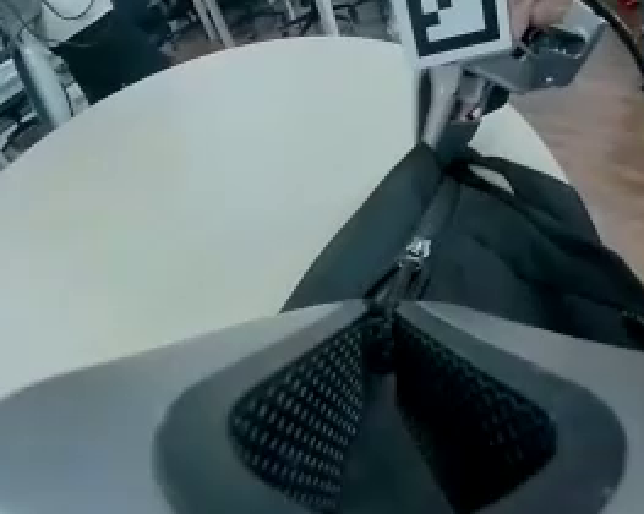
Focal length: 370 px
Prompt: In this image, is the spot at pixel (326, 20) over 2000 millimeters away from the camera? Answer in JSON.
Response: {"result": false}

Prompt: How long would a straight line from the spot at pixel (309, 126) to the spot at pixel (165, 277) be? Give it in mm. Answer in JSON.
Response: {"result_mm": 246}

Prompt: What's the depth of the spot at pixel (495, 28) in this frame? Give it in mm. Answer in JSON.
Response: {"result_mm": 170}

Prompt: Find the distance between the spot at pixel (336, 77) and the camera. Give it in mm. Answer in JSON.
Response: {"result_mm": 502}

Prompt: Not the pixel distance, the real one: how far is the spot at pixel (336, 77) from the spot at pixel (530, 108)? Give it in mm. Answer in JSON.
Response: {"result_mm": 1320}

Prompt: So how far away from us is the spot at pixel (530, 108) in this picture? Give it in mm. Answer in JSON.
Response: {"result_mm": 1383}

